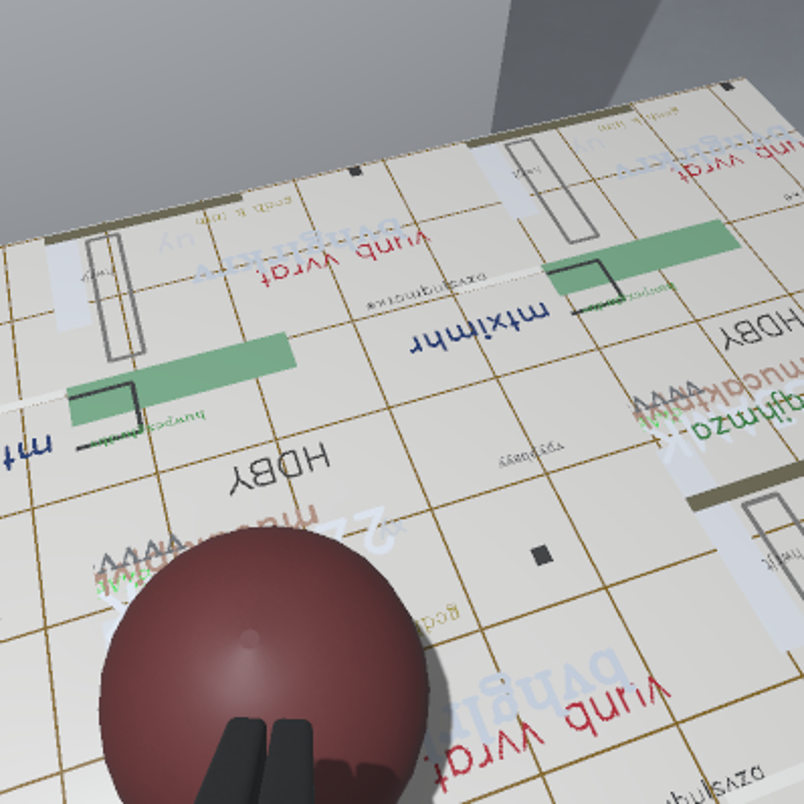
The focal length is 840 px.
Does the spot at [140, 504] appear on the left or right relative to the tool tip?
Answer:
left
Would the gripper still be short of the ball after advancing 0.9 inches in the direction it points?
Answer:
yes
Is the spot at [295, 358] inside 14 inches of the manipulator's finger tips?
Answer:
yes
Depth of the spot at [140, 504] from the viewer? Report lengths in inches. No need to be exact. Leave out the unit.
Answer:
9
